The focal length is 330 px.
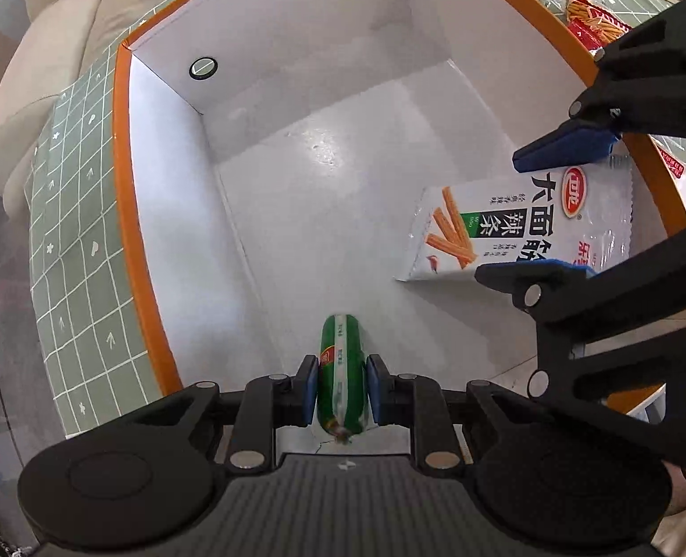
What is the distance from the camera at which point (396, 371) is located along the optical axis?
19.7 centimetres

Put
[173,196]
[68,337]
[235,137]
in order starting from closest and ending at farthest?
[173,196] < [235,137] < [68,337]

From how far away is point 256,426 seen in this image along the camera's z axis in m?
0.07

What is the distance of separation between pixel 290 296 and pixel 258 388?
0.412 ft

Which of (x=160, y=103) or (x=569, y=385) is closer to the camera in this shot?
(x=569, y=385)

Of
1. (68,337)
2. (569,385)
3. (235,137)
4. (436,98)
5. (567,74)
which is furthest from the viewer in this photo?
(68,337)

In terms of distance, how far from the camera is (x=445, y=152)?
0.21 metres

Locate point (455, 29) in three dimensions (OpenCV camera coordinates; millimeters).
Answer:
(78, -175, 174)

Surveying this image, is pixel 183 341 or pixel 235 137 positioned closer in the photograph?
pixel 183 341

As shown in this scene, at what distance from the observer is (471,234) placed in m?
0.15

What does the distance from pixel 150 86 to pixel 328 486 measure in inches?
9.58

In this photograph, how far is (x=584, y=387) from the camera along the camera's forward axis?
58 mm

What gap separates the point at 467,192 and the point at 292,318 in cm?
13.2

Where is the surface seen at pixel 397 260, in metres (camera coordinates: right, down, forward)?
(0.034, -0.011, 0.207)

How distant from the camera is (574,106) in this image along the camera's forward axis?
8.9 centimetres

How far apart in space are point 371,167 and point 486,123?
0.297 feet

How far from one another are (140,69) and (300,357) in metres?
0.23

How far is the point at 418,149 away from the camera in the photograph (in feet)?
0.69

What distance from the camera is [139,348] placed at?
241 millimetres

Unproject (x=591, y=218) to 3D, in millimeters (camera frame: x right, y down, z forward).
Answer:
(90, -22, 94)

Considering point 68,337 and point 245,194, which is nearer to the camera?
point 245,194

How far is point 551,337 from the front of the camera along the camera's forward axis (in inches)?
2.93

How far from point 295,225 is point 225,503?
0.19 metres
